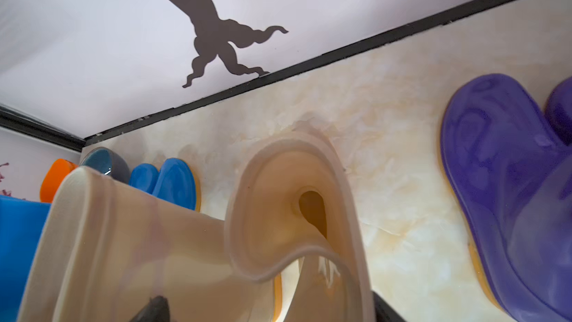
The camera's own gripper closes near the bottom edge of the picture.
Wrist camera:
1. Along the approach direction, how far is the purple rain boot near 527,184 past the fingertips? Reply in plain English.
The forward offset of the purple rain boot near 527,184 from the gripper's fingertips along the tool axis is 10.5 centimeters.
2. How far is the purple rain boot near 527,184 displaced sideways from the gripper fingers? Reply in plain English.
For the fingers to line up with the purple rain boot near 527,184, the hand should shift 21.3 centimeters to the right.
